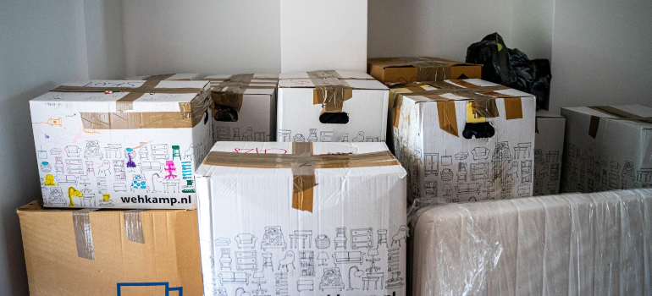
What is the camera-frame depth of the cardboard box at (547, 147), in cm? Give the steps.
Edge pixels: (549, 111), (544, 195)
Physical span across the view ~ 32.9 cm
Span in the image = sqrt((549 - 544)**2 + (195 - 111)**2) = 84 px
Focal length ~ 450 px
Distance from the camera = focal length * physical span / span in the image = 450 * 32.9 / 84 = 176.2 cm
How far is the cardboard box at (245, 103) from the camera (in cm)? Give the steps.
Edge pixels: (204, 79), (277, 79)
Physical span across the view ~ 25.4 cm
Span in the image = 277 - 204 = 73 px
Distance from the camera = focal length * physical span / span in the image = 450 * 25.4 / 73 = 156.6 cm
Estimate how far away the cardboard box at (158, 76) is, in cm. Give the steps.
Edge pixels: (124, 77), (199, 77)
Physical span across the view ~ 33.1 cm
Span in the image = 199 - 124 = 75 px
Distance from the camera = focal length * physical span / span in the image = 450 * 33.1 / 75 = 198.6 cm
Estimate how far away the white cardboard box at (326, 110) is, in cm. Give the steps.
Edge pixels: (276, 106), (388, 106)
Physical span across the view ~ 34.6 cm
Span in the image = 388 - 276 = 112 px
Distance from the camera = focal length * physical span / span in the image = 450 * 34.6 / 112 = 139.0 cm
